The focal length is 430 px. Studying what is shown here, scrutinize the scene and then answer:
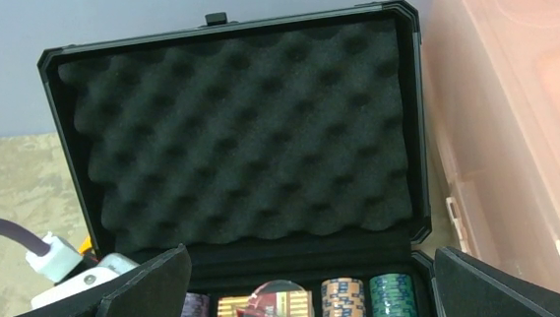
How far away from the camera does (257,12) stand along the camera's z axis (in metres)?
0.436

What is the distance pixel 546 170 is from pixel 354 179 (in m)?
0.174

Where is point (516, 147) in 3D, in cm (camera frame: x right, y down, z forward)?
(15.2, -0.7, 26.1)

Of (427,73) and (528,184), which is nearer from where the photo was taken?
(528,184)

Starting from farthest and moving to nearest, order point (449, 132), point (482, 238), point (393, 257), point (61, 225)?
point (61, 225) → point (393, 257) → point (449, 132) → point (482, 238)

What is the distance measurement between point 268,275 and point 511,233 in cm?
22.6

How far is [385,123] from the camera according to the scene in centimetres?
37.1

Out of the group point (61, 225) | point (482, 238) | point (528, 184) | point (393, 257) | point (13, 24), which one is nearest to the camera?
point (528, 184)

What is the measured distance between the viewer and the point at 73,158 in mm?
404

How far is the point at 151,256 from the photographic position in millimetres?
432

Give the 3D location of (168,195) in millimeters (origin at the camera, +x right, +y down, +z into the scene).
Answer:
(-104, 35, 416)

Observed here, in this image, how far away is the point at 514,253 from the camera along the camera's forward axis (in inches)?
10.53

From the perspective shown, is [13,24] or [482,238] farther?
[13,24]

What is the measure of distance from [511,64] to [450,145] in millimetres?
95

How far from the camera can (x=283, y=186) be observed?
39.8 cm

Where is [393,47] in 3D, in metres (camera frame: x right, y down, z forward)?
(0.095, -0.093, 0.349)

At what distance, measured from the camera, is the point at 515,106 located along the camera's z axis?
0.871 feet

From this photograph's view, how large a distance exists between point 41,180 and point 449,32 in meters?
0.532

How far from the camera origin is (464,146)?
33.2cm

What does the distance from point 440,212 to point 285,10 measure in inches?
9.88

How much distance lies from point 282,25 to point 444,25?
14.2 cm

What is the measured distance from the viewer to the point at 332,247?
40.0 cm

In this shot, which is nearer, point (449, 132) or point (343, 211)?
point (449, 132)
